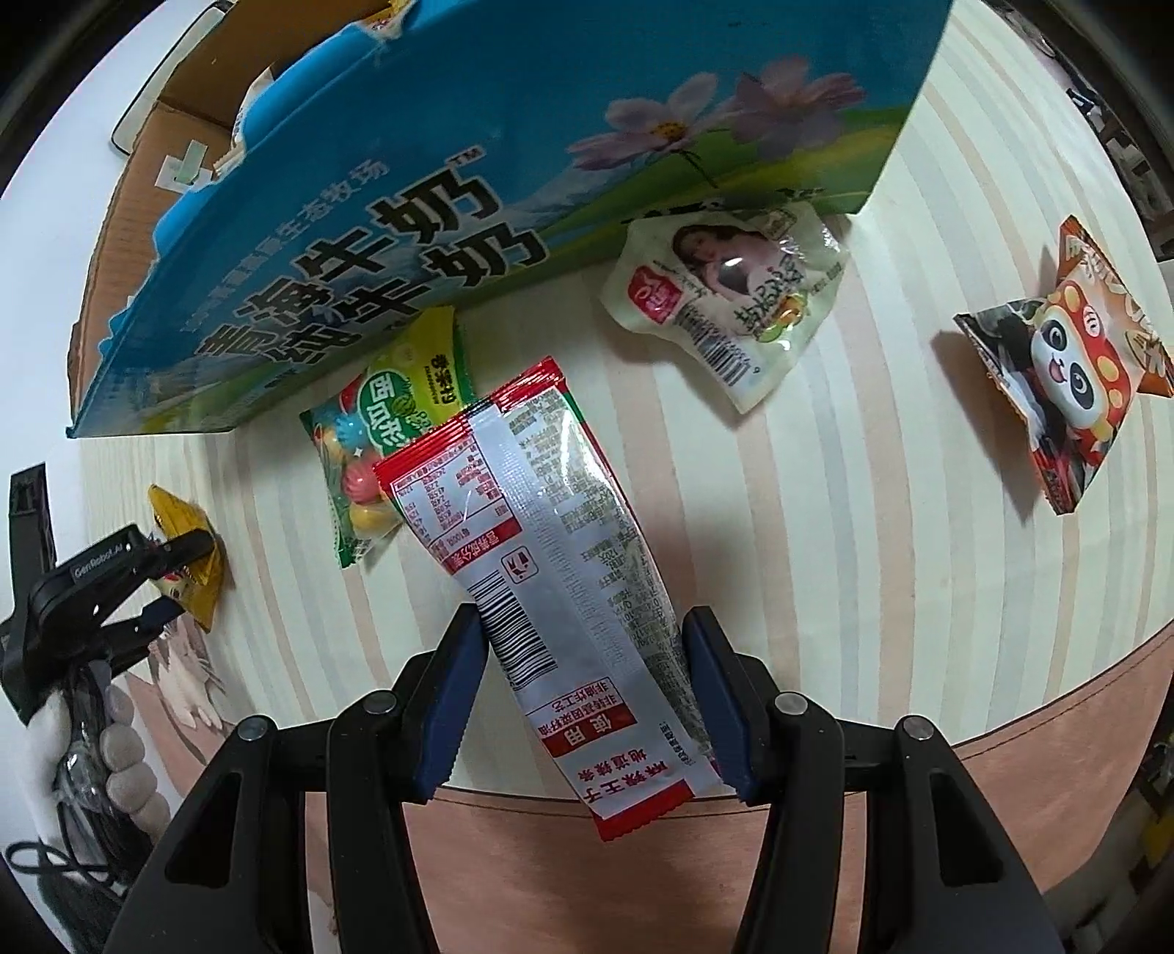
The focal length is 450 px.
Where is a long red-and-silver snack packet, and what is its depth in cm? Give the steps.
Pixel: (543, 579)
Edges: (493, 648), (655, 563)
Span in the image = √((655 − 493)² + (648 − 563)²) = 183 px
Physical span ≈ 4.5 cm
Depth = focal length × physical span / span in the image = 450 × 4.5 / 183 = 11.1 cm
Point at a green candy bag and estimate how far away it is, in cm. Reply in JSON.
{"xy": [388, 418], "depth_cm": 15.8}
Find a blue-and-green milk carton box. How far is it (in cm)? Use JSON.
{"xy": [412, 197], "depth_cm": 8.4}
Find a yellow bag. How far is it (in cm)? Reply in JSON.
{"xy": [207, 581], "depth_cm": 19.8}
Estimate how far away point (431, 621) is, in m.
0.184
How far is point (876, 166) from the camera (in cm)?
8.9
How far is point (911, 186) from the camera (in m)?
0.115
